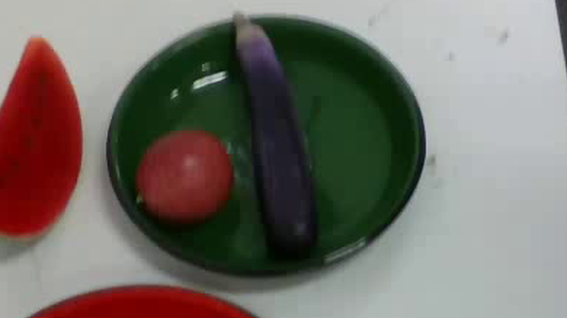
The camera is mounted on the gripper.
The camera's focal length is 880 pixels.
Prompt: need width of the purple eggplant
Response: 1.3in.

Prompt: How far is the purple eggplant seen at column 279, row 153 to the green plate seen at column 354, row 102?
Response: 3.7in.

